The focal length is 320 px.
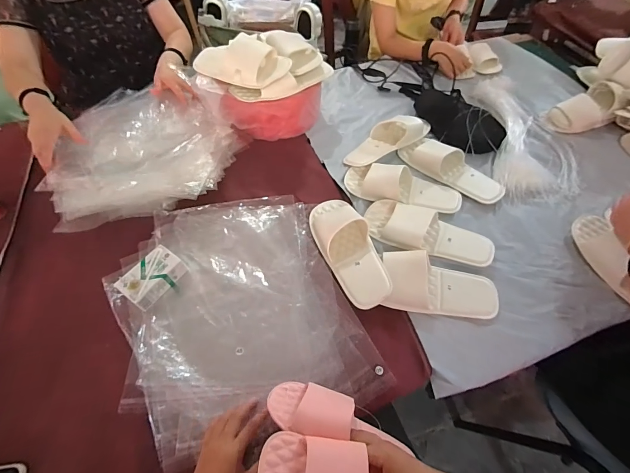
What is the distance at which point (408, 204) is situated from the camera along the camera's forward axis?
72.5cm

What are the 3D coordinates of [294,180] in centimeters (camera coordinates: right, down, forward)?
(-5.0, -13.8, 78.3)

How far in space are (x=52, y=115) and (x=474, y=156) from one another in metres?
0.993

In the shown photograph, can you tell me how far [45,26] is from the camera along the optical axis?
2.707ft

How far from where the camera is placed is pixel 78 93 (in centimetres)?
95.8

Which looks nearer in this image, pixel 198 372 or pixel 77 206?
pixel 198 372

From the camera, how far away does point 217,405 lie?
1.678 ft

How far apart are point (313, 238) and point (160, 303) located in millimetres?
320

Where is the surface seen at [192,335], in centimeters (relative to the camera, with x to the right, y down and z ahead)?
(-21.4, 17.2, 56.6)

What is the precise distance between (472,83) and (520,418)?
1.034 meters

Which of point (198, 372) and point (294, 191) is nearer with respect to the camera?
point (198, 372)

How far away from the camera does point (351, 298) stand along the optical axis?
1.984 feet

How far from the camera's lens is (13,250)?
0.651 metres

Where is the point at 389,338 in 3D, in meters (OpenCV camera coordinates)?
(0.137, 0.186, 0.590)

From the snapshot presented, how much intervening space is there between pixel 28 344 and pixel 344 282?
0.560m

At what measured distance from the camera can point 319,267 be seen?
0.639m

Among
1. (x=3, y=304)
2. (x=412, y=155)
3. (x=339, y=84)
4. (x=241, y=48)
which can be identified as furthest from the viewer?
(x=339, y=84)

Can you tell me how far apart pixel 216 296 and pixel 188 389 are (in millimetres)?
158

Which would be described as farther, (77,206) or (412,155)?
(412,155)

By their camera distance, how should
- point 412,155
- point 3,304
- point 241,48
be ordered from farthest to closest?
point 412,155, point 241,48, point 3,304

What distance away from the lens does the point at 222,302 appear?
1.965 ft

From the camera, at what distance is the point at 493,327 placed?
57.9cm

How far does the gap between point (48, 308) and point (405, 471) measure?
2.118 feet
